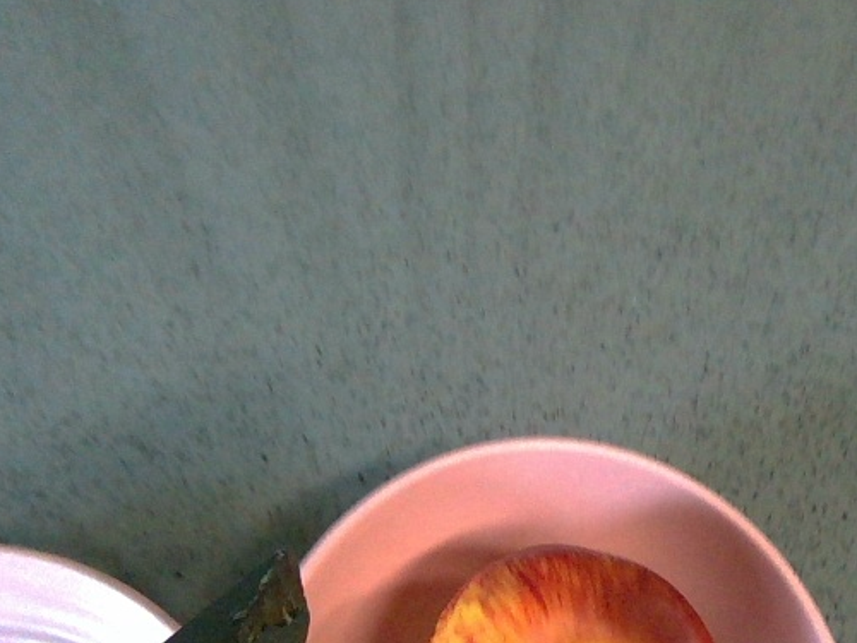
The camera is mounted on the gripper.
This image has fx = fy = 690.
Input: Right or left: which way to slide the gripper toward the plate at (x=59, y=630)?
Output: Left.
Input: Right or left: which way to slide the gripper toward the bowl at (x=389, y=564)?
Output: Left.
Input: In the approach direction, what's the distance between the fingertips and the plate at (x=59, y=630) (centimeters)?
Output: 5.1cm.
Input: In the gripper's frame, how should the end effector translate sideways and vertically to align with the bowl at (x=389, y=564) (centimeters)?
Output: 4.0cm to the left and 4.8cm down.
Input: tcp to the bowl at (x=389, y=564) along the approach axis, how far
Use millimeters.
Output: 51mm.
